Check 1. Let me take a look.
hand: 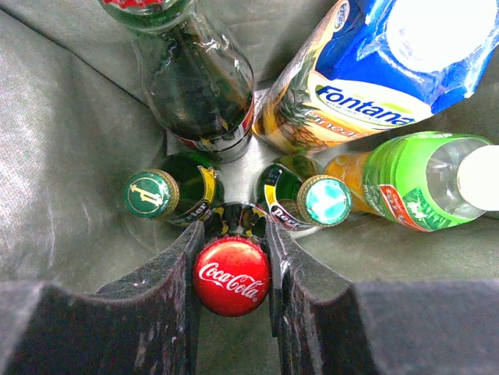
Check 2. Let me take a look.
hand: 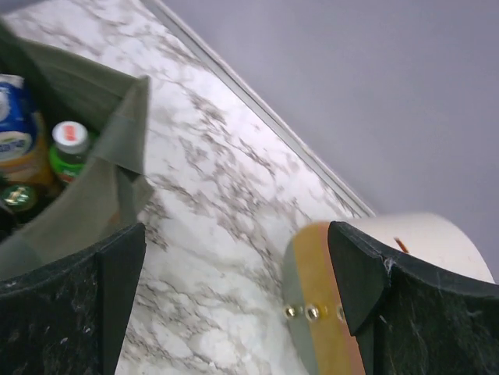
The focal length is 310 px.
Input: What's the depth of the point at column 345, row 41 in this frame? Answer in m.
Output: That's 0.475 m.
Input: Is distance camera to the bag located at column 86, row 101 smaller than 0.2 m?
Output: No.
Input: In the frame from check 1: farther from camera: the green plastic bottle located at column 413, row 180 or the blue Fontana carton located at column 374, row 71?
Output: The green plastic bottle is farther.
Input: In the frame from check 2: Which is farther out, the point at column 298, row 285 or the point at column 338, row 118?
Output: That would be the point at column 338, row 118.
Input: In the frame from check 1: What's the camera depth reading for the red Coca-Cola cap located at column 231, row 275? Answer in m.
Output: The red Coca-Cola cap located at column 231, row 275 sits about 0.102 m away.
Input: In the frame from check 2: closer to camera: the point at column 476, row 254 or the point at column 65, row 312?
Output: the point at column 65, row 312
